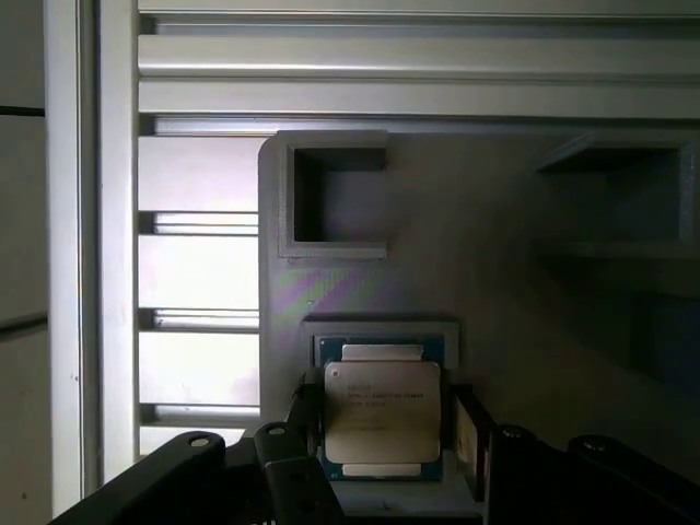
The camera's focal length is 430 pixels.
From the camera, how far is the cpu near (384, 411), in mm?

Approximately 156 mm.

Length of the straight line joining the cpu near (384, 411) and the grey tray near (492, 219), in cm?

Roughly 8.3 cm in a straight line.

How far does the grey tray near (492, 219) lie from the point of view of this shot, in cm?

The depth is 16.6 cm.

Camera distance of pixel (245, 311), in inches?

I'd estimate 6.9 in.

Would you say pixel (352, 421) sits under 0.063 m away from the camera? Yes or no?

No

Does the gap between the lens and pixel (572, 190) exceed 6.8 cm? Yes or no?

Yes

